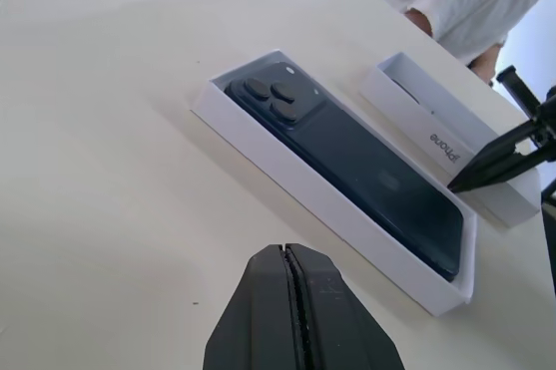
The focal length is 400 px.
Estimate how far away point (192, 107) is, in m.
0.218
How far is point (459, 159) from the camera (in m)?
0.333
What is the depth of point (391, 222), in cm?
19.7
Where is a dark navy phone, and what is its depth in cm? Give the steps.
Pixel: (275, 94)
Edges: (252, 73), (459, 251)
Size in the image = sqrt((459 - 252)^2 + (251 - 73)^2) = 273 px
True size ≈ 15.1 cm
Depth = focal length * true size / size in the image = 400 * 15.1 / 273 = 22.1 cm
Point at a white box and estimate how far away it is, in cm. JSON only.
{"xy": [439, 295], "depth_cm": 19.8}
